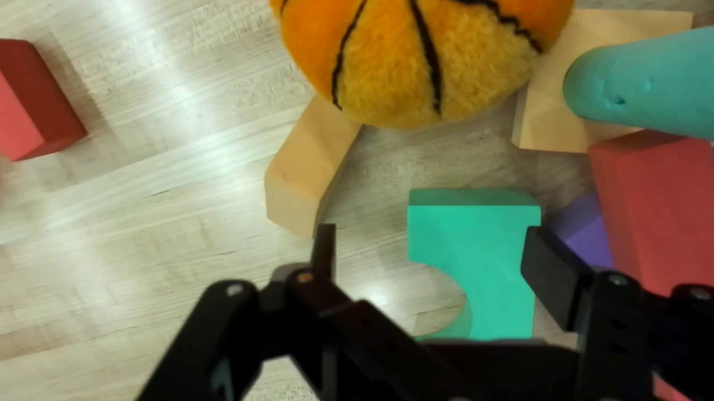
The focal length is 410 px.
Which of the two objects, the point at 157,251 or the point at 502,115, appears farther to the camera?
the point at 157,251

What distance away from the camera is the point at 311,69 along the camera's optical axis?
0.19 metres

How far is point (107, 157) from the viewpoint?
31.5 cm

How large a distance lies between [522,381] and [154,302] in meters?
0.34

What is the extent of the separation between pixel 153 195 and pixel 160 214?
0.02 meters

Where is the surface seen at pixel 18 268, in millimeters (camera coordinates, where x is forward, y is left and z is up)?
(363, 301, -60)

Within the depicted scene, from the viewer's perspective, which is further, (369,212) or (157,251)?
(157,251)

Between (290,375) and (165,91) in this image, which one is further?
(290,375)

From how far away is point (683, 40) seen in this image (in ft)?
0.44

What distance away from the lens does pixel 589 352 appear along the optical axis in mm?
83

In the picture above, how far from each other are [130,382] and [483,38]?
414 millimetres

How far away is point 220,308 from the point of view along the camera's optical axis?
101 millimetres

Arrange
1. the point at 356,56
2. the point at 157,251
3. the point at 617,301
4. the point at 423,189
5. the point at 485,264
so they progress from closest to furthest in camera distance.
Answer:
the point at 617,301 < the point at 356,56 < the point at 485,264 < the point at 423,189 < the point at 157,251

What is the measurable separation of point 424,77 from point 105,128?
259 mm

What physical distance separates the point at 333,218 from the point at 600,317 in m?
0.22

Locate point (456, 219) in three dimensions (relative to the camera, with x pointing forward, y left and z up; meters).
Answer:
(0.243, -0.059, -0.011)

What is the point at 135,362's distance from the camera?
1.221ft

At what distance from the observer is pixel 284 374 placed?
0.35 m

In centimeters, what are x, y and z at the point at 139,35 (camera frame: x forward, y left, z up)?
(28.1, 14.9, 11.4)

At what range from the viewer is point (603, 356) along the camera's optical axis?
0.266ft

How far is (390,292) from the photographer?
0.31 m

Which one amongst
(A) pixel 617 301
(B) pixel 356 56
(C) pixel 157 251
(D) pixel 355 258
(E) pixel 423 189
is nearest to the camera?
(A) pixel 617 301

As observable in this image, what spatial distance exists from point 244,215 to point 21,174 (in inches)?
7.55
